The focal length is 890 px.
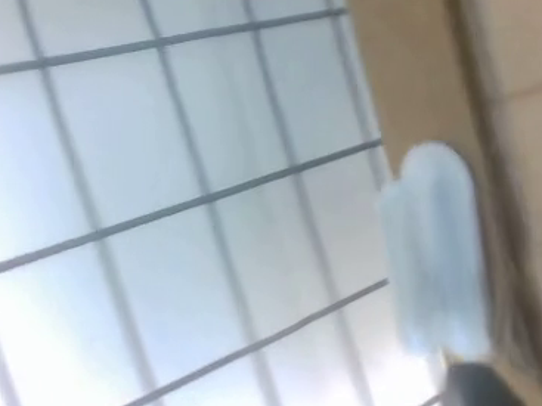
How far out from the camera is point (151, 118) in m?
0.270

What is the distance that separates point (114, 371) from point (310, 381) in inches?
2.96

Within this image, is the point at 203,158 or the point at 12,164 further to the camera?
the point at 203,158

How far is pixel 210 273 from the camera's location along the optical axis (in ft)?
0.903

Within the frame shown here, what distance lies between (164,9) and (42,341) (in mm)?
110

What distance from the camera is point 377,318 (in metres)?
0.318

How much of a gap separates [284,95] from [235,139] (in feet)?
0.091

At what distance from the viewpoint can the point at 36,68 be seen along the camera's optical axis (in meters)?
0.247

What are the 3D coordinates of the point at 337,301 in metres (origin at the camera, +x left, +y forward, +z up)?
(-0.023, 0.307, -0.034)

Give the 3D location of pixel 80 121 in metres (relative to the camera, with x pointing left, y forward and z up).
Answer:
(0.054, 0.254, 0.023)

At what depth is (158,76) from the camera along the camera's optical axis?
274 mm

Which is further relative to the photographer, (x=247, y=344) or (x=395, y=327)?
(x=395, y=327)

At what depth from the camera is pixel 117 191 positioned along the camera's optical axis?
25.8 centimetres

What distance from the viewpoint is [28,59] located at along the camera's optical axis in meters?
0.246

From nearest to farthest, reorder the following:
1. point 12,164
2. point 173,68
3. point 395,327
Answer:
point 12,164
point 173,68
point 395,327

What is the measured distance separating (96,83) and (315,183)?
0.087 m

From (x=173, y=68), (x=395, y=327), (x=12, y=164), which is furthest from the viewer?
(x=395, y=327)

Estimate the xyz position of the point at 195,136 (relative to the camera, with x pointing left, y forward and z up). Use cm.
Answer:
(2.4, 28.0, 2.1)

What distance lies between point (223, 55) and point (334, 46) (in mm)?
51

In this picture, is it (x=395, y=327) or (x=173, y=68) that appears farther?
(x=395, y=327)

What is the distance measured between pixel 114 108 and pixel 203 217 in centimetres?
4.3

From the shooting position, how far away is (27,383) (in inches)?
9.05

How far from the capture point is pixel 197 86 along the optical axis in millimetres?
284
